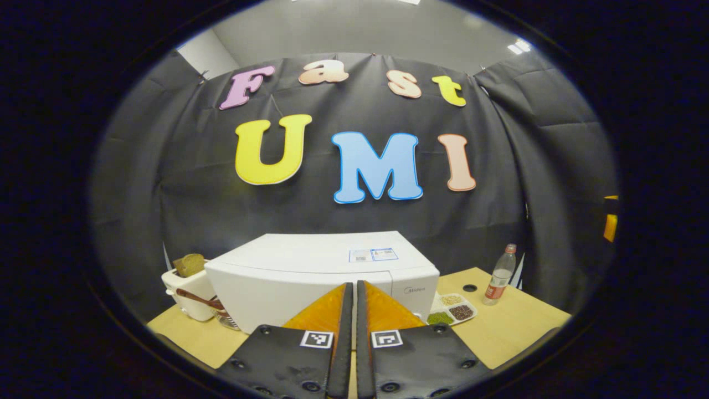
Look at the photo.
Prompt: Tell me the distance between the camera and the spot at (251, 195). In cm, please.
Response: 62.5

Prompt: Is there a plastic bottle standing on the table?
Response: Yes, a clear plastic bottle is standing on the right side of the table.

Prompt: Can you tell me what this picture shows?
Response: A fisheye view past a gripper shows a table with a white appliance, a bottle and a sectioned tray of food, in front of a black curtain with colourful letters on it.

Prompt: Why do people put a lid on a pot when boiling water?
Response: A lid traps heat and steam, so the water boils faster.

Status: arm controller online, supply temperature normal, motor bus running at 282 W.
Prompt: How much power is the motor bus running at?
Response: 282 W

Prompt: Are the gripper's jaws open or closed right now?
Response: Closed, or very nearly

